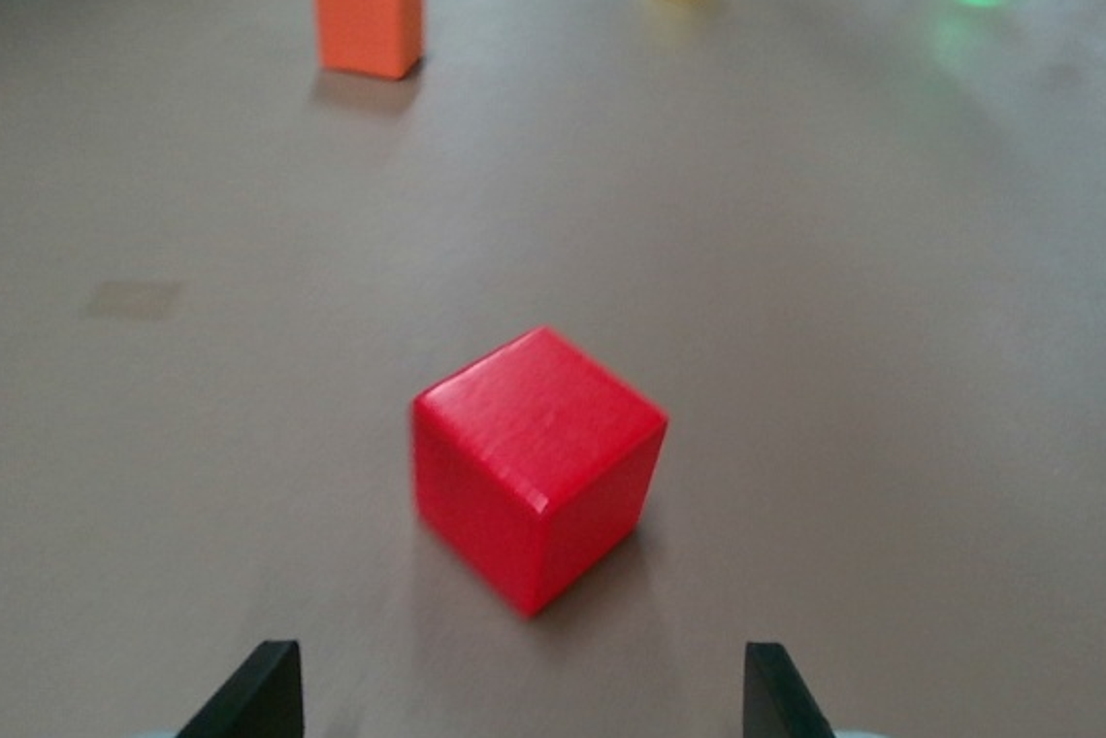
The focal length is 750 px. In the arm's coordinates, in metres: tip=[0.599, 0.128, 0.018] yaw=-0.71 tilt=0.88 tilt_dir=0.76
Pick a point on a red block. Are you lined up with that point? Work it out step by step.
Red block: pixel (538, 467)
Spot straight below the gripper: (518, 708)
Error right in the picture ≈ 0.001 m
Error up in the picture ≈ 0.039 m
Picture right, in the arm's axes = (cos(yaw), sin(yaw)) = (cos(-0.71), sin(-0.71)) = (0.758, -0.652)
Picture up, in the arm's axes = (-sin(yaw), cos(yaw)) = (0.652, 0.758)
Move = error right × picture right + error up × picture up = 0.001 × (0.758, -0.652) + 0.039 × (0.652, 0.758) = (0.026, 0.029) m
Goal = tip + move = (0.599, 0.128) + (0.026, 0.029) = (0.625, 0.157) m
Distance to move = √(0.026² + 0.029²) = 0.039 m
Lined up (within 0.02 m)? 0.039 ≥ 0.02, so no
